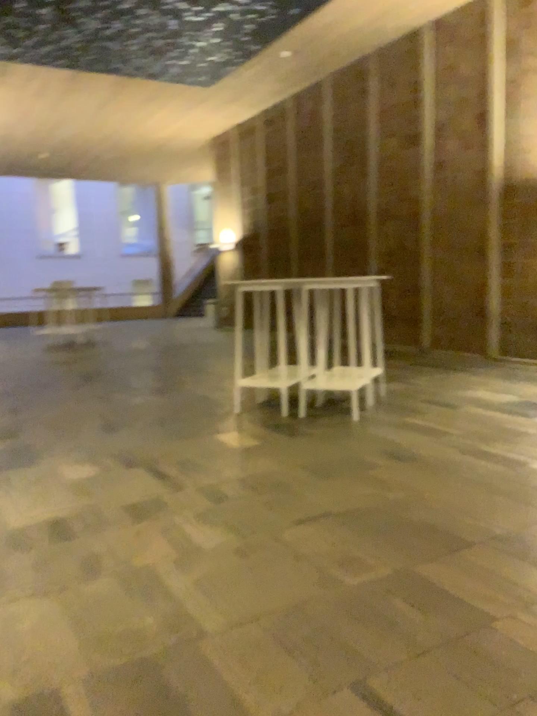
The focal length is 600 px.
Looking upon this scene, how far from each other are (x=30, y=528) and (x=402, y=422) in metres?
2.92

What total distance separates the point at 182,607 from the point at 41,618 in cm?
49

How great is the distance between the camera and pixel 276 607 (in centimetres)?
216

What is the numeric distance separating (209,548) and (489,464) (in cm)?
193

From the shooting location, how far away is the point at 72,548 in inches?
106

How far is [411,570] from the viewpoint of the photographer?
2.40m

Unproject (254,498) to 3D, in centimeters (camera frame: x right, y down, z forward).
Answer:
(-7, 80, 325)

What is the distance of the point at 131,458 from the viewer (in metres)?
3.99

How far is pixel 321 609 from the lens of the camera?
213cm

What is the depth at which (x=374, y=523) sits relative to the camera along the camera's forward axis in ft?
9.43

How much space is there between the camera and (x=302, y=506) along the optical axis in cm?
312

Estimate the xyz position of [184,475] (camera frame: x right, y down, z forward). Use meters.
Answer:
(-0.50, 0.76, 3.65)

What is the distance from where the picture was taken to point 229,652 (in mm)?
1903

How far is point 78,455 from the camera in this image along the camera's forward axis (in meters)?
4.06

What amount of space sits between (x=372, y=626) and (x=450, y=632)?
255 millimetres

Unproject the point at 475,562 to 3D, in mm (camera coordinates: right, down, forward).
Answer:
(849, 865, 2453)
